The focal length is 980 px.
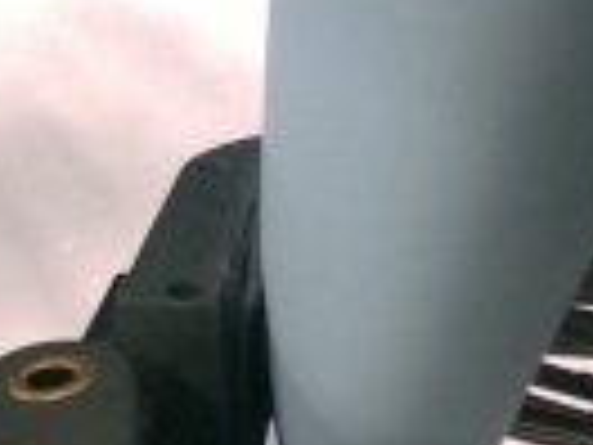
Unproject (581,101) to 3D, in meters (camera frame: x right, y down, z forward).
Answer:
(0.017, -0.007, 0.055)

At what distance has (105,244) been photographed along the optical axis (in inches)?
12.74

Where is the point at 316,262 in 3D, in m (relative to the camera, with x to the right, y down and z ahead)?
(0.002, 0.003, 0.070)

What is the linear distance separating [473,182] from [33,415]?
0.112 ft

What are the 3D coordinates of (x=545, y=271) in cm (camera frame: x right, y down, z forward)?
(1.7, 0.3, 6.6)

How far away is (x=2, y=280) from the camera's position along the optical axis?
1.080ft

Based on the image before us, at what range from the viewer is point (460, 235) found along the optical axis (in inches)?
2.47

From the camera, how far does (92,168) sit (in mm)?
354

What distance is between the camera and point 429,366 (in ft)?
0.235

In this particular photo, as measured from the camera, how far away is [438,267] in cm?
6.5

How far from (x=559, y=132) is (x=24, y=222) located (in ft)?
1.014

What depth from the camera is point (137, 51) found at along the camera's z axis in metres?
0.398

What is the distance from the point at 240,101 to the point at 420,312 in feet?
0.955

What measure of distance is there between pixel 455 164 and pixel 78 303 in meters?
0.263

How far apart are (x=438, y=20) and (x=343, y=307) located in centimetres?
2.5

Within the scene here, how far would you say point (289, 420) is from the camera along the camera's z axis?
8.5 centimetres

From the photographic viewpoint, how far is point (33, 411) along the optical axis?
69 mm
